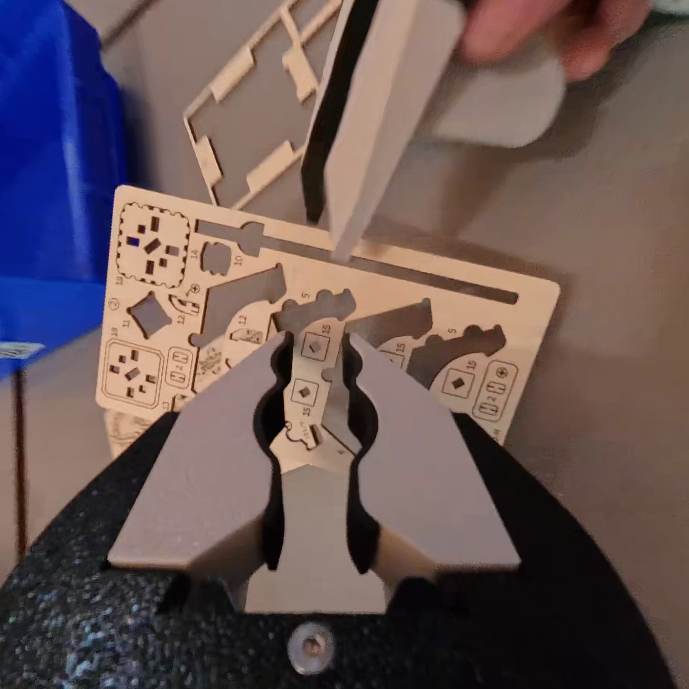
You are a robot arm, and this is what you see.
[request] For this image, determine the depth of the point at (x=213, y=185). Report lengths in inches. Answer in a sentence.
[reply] The distance from the camera to the point at (x=213, y=185) comes out to 10.1 inches.
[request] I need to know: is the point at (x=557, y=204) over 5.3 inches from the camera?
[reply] yes
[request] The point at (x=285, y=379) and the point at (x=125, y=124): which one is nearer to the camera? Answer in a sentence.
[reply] Weighing the point at (x=285, y=379) against the point at (x=125, y=124) for camera distance, the nearer is the point at (x=285, y=379).
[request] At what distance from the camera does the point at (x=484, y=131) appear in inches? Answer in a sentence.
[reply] Measured from the camera, the point at (x=484, y=131) is 4.9 inches away.
